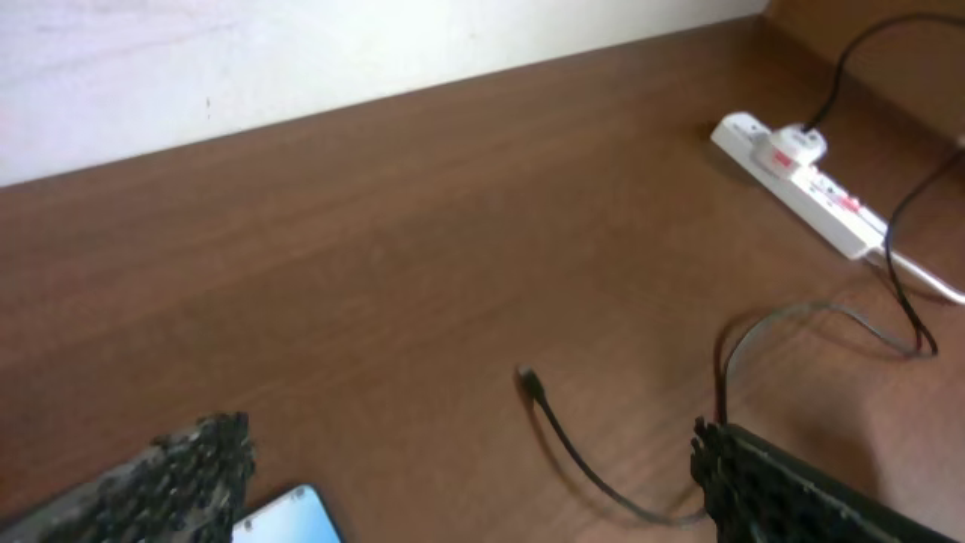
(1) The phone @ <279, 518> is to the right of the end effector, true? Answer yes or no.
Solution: no
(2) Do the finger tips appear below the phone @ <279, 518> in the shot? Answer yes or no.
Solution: no
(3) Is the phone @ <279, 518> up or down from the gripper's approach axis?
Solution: down
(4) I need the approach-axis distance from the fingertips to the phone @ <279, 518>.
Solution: 10.6 centimetres
